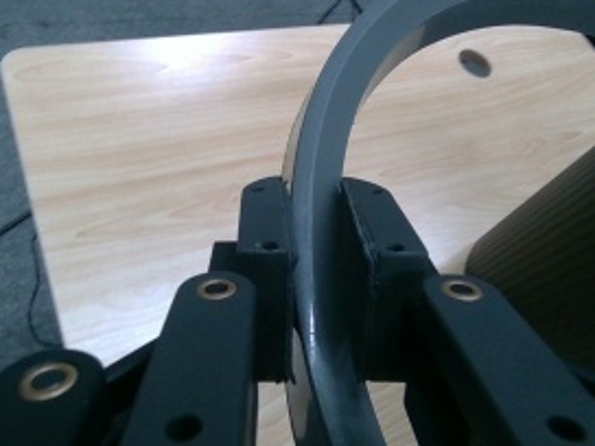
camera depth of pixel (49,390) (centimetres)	6
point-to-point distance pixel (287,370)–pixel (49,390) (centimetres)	4
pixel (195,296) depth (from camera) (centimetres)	7
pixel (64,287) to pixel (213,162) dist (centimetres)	17
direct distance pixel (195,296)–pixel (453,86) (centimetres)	60
